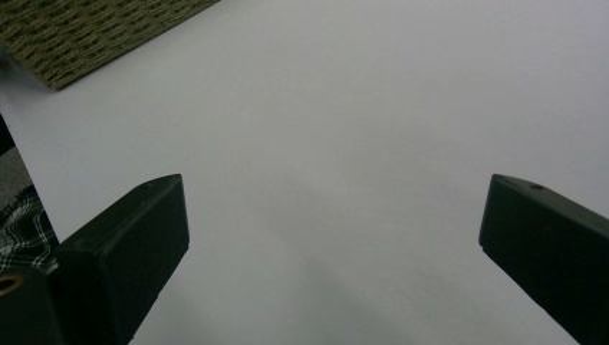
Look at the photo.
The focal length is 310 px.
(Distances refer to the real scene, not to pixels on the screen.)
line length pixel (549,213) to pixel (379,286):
4.9 in
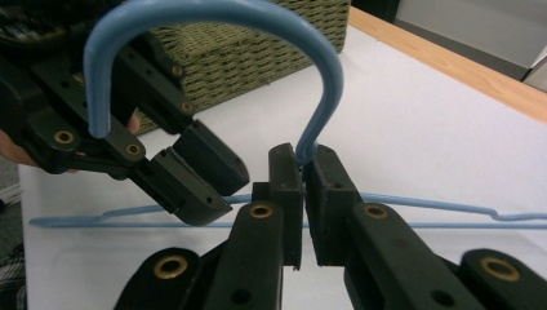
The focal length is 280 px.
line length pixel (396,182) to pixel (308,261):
4.5 in
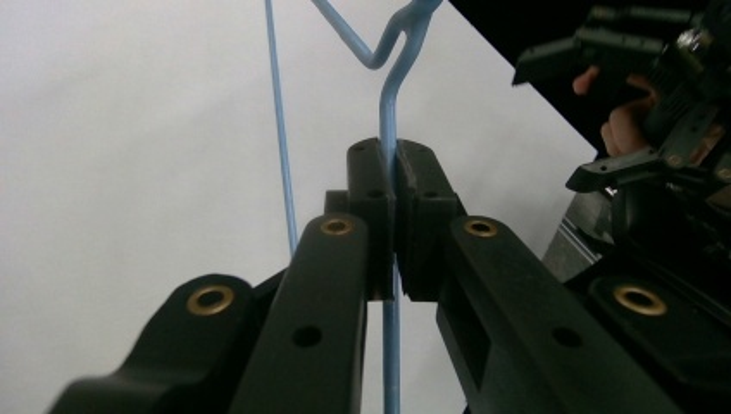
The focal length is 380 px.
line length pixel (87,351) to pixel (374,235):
8.4 in
